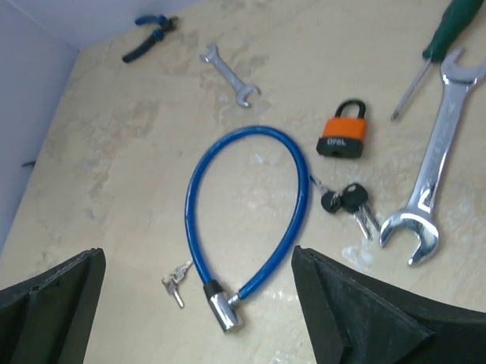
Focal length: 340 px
**Question:** Set the gripper width for the orange padlock: how wide is it?
**Answer:** 0.043 meters.

**Question:** Could you work out the distance between the screwdriver at (x=462, y=10) and the wrench at (x=413, y=218)?
**Answer:** 0.219 meters.

**Question:** Now find how far the key at (x=173, y=279) is from the orange padlock at (x=341, y=140).
**Answer:** 0.275 meters.

